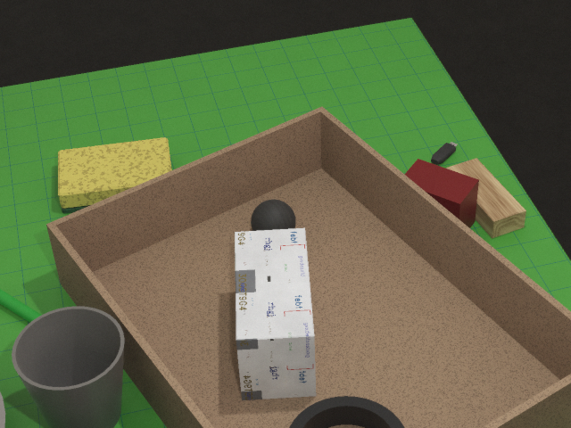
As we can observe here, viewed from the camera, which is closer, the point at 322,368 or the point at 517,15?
the point at 322,368

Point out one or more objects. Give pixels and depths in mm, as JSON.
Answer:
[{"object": "cup", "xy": [71, 361], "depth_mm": 939}, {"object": "plug", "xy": [443, 153], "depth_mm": 1164}]

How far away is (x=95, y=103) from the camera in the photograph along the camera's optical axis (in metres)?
1.268

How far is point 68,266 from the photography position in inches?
39.12

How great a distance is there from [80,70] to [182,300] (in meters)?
1.988

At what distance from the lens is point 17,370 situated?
0.865 meters

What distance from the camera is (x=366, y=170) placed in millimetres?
1082

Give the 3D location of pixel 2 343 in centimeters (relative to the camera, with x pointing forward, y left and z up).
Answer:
(99.7, 25.1, -11.5)

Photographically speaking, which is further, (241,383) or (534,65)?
(534,65)

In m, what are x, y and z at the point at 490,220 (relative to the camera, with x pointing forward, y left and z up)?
(1.067, -0.194, -0.006)

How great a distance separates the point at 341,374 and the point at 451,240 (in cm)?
15.8

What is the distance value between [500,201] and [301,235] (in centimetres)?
22.4

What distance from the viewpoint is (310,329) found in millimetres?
891

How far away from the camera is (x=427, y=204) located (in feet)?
3.313

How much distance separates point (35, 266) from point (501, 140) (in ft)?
5.711

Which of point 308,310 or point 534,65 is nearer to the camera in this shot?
point 308,310

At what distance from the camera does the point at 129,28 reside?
3.056 m

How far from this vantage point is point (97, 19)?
10.173 ft
